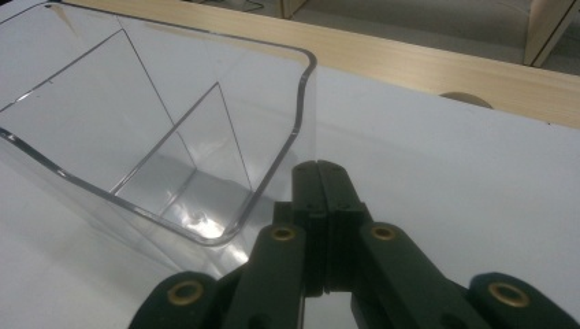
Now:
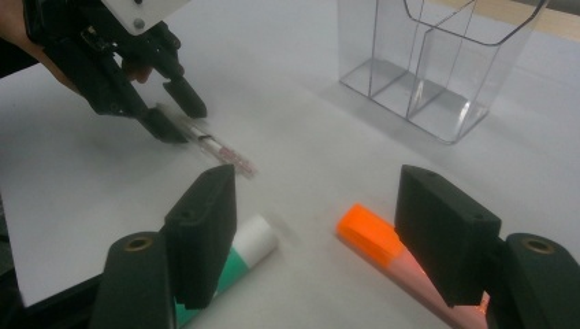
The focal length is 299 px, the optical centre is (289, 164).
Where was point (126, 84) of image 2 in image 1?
moved
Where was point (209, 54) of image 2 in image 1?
out of view
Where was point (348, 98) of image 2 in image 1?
[73, 233]
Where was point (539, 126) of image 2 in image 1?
hidden
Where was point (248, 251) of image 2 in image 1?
out of view
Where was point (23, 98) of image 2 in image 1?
out of view
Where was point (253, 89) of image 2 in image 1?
out of view
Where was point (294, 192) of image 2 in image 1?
out of view
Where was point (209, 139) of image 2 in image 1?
out of view
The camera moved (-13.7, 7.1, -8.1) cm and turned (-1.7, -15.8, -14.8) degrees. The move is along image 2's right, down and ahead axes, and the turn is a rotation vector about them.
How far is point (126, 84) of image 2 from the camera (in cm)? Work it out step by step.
In image 1: it moved, so can't triangulate
Estimated depth ≈ 21.9 cm
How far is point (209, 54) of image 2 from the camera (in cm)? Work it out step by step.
In image 1: out of view, so can't triangulate
Estimated depth ≈ 36.5 cm
